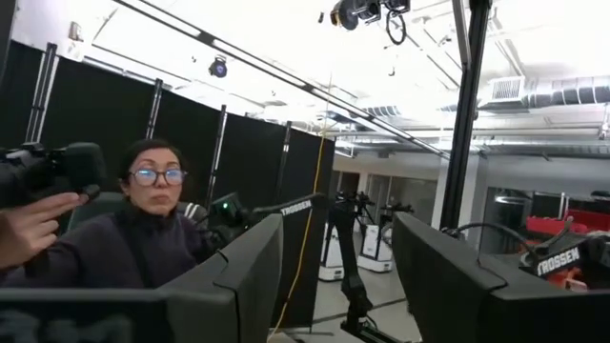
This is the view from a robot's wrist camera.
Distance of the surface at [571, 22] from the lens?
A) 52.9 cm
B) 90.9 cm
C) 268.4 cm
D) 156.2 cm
C)

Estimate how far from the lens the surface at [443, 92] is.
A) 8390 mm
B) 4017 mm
B)

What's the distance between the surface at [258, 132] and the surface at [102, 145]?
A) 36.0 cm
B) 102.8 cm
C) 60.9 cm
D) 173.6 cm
B)

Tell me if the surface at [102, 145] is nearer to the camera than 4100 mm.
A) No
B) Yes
B)

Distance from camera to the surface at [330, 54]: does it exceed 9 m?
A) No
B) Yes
A)

